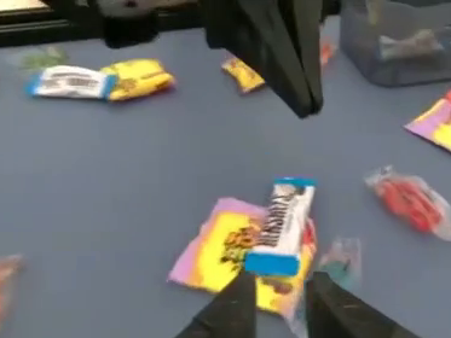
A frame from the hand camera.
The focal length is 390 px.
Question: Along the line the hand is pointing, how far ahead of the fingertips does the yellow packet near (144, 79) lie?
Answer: 328 mm.

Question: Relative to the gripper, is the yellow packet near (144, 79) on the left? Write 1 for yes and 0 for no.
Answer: 1

